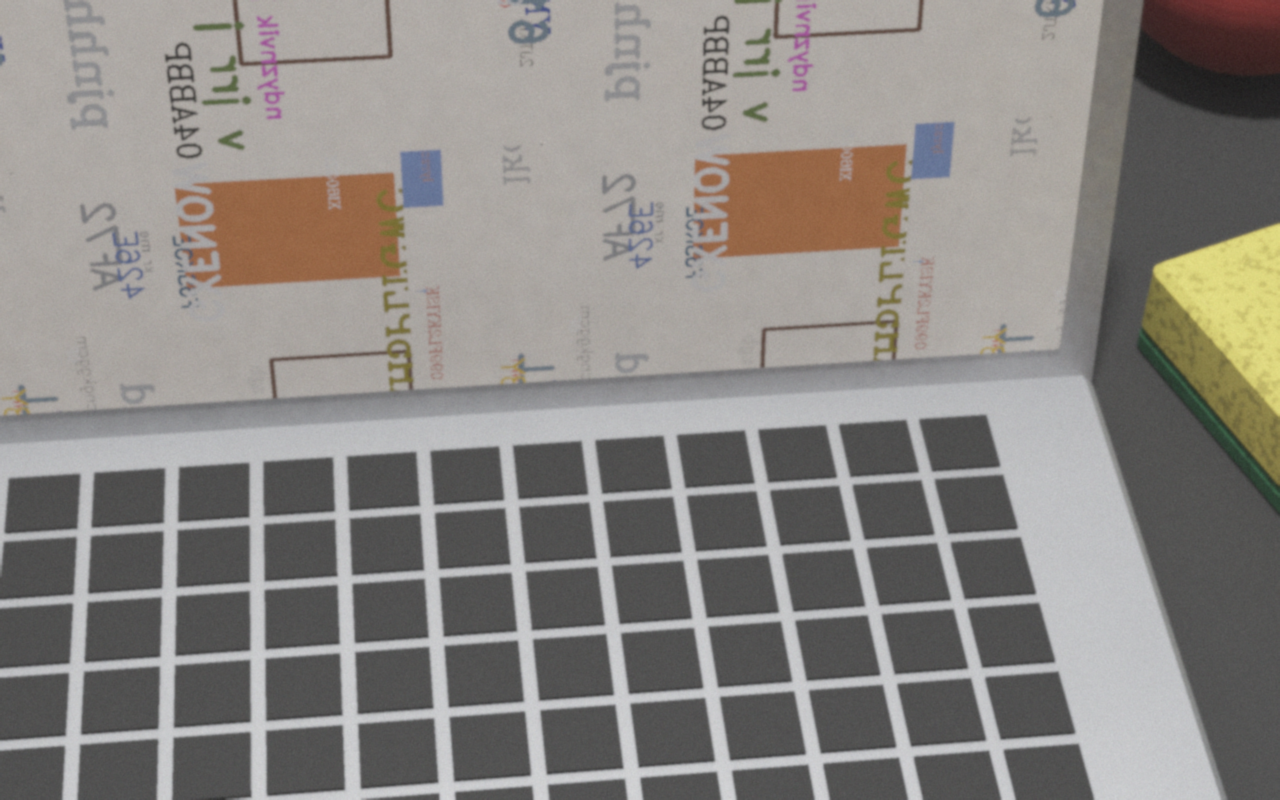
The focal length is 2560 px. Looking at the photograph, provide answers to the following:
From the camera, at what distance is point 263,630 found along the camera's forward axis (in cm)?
55.0

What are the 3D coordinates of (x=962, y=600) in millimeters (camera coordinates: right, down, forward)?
(71, 44, 560)

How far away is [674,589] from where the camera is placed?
0.56m

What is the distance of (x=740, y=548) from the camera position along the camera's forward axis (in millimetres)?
569

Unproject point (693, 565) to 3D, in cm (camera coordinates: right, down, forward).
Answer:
(1.2, 3.7, 56.5)

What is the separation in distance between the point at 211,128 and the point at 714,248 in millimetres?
115

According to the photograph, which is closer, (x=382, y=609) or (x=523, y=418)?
(x=382, y=609)

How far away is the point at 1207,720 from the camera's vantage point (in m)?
0.55

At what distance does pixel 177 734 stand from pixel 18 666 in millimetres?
39

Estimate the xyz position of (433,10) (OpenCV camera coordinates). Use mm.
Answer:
(-43, -81, 532)

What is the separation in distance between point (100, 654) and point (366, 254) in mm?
104

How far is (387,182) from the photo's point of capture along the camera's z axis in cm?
55.5

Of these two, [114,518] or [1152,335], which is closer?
[114,518]

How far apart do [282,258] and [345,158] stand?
0.03 m

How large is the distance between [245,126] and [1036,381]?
0.645 feet

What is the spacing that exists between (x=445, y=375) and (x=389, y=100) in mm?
73

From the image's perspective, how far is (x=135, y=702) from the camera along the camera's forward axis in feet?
1.75

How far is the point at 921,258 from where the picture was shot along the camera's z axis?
583 mm

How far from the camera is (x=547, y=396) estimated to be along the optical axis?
0.59 m

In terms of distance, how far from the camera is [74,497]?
1.881ft
